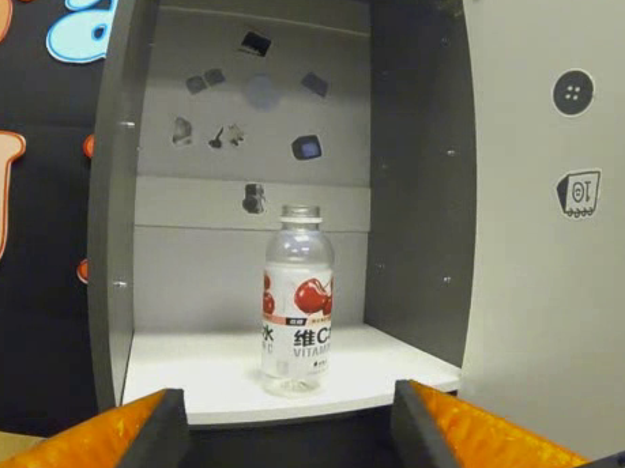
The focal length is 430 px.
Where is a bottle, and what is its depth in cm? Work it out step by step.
Position in the image: (302, 255)
Edges: (262, 298), (332, 301)
Size in the image = √((332 − 262)² + (301 − 298)²) = 70 px
Actual size ≈ 6.2 cm
Distance from the camera = focal length × actual size ÷ size in the image = 430 × 6.2 ÷ 70 = 38.1 cm
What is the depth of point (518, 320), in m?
0.33
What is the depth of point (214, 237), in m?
0.59
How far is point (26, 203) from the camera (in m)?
0.64
